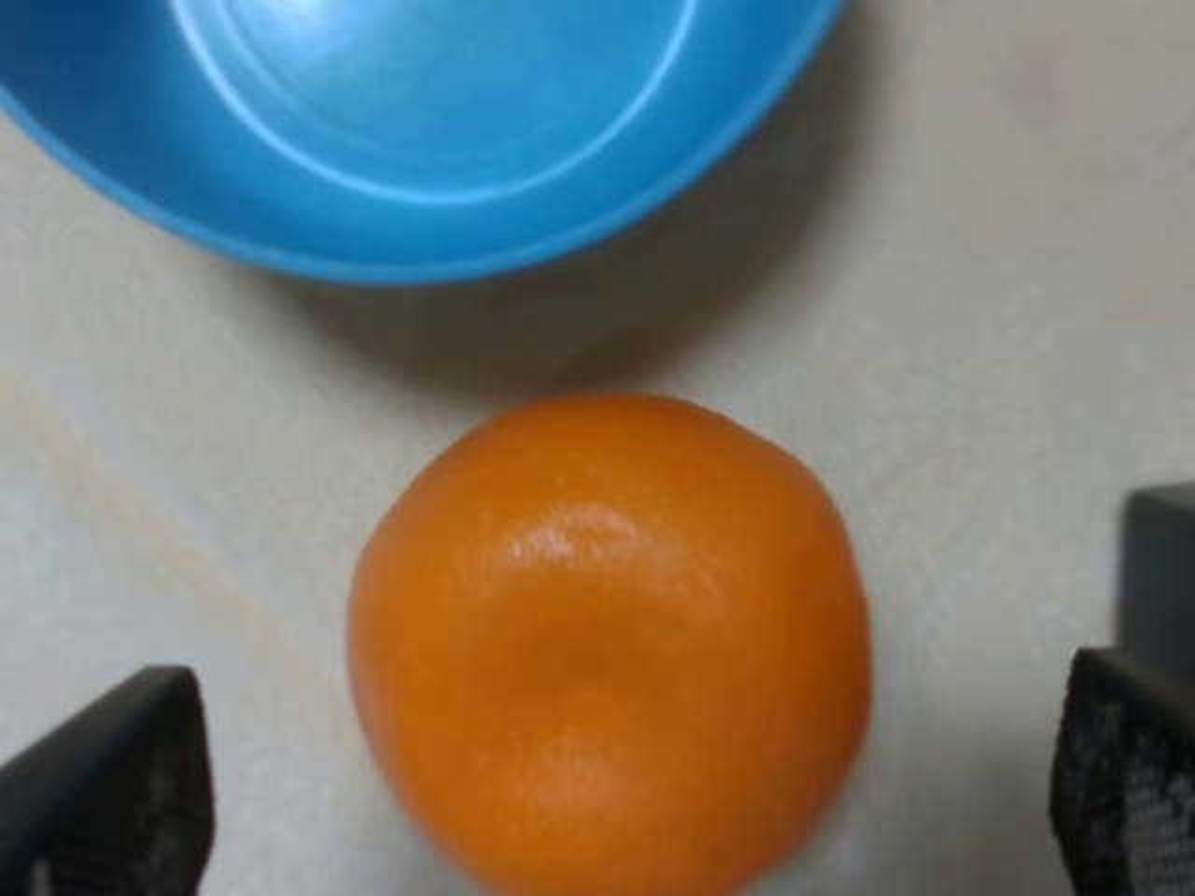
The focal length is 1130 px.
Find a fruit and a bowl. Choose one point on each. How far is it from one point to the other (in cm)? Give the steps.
Fruit: at (607, 635), depth ~ 14.6 cm
Bowl: at (430, 112), depth ~ 18.4 cm
Gap in the image plane ~ 8.3 cm
Depth gap = 18.4 - 14.6 = 3.8 cm
Distance = sqrt(gap in the image plane**2 + depth gap**2) = sqrt(8.3**2 + 3.8**2) = 9.1 cm
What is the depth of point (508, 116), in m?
0.184
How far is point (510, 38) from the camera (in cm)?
18.3
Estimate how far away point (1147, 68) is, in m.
0.187
